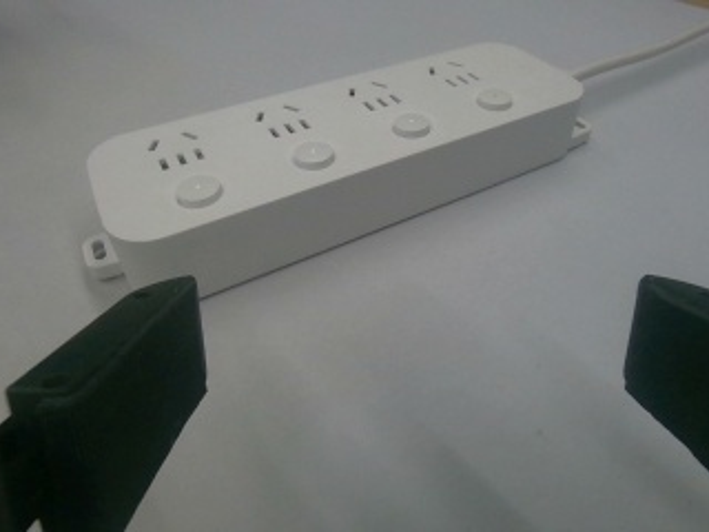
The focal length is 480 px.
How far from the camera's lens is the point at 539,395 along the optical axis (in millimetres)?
144

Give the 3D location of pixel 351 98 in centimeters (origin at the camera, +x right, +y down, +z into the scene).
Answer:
(-0.1, -7.1, 20.3)

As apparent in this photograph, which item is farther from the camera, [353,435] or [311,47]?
[311,47]

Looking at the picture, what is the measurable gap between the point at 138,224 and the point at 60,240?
6.4cm

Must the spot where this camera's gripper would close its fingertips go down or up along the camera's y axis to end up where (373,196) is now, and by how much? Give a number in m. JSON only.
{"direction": "up", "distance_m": 0.032}

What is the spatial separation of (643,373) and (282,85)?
9.69 inches

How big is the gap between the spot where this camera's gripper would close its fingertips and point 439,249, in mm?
78

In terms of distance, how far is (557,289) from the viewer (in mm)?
171

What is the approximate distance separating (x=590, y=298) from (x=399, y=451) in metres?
0.089

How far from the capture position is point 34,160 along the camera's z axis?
22.8 centimetres

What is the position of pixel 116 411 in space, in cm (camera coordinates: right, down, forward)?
(-3.2, 1.9, 6.5)

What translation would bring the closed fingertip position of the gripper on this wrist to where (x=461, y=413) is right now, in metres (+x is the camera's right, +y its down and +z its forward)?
(0.021, 0.037, 0.028)

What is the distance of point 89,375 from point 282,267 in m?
0.117

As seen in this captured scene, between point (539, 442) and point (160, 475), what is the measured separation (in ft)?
0.341

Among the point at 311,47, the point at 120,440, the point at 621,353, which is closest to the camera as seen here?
the point at 120,440

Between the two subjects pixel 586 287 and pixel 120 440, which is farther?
pixel 586 287

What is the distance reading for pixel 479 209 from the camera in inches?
7.94

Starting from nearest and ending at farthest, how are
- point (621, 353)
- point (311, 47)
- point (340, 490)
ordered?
point (340, 490) → point (621, 353) → point (311, 47)

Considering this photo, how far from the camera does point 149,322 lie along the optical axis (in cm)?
7.3

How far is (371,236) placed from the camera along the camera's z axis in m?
0.191

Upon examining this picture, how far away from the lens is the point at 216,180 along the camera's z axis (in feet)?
0.530

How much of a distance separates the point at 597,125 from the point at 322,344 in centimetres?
18.9

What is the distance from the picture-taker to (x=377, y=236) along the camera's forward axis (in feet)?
0.626

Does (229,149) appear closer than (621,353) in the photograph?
No

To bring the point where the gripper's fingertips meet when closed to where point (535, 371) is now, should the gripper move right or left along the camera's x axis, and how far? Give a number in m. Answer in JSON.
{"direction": "right", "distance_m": 0.046}

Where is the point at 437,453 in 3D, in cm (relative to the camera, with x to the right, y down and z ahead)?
(2.3, 5.2, 13.2)

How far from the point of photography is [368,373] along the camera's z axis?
0.150 meters
